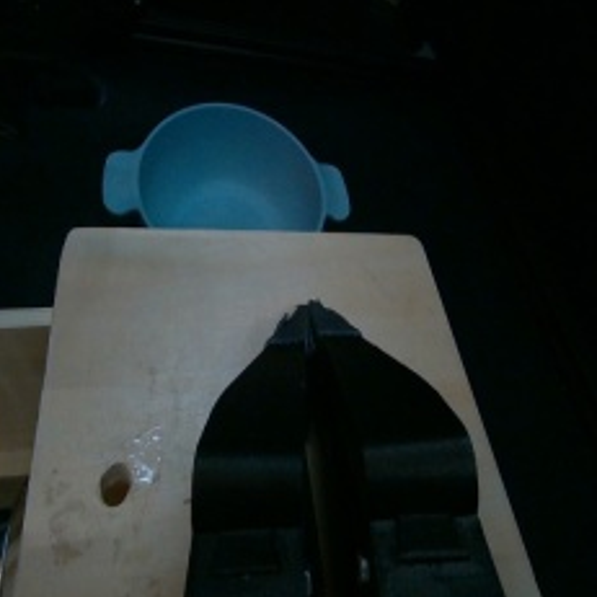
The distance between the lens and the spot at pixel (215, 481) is 2.8 inches.
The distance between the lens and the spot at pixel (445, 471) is 2.9 inches.
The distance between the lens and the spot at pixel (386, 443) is 2.9 inches.
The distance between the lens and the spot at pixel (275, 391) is 3.6 inches.
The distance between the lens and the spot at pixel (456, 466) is 2.9 inches.
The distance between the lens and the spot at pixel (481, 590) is 2.6 inches.
